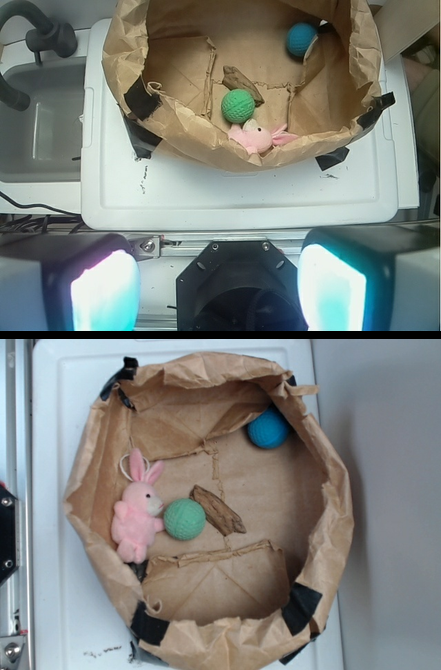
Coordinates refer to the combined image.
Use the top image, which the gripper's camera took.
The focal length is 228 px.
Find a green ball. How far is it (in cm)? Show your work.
Pixel: (238, 106)
Endpoints: (238, 89), (238, 124)
Apparent size = 124 − 89 = 35 px
Real size ≈ 3.9 cm
Distance from the camera = focal length × real size / apparent size = 228 × 3.9 / 35 = 25.4 cm
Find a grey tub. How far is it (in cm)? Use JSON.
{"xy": [42, 124], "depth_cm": 36.8}
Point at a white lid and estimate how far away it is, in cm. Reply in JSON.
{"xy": [242, 195], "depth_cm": 27.8}
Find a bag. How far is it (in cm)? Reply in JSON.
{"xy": [173, 124], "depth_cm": 17.4}
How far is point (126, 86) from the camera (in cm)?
17.7
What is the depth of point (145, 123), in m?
0.185
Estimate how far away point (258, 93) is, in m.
0.280
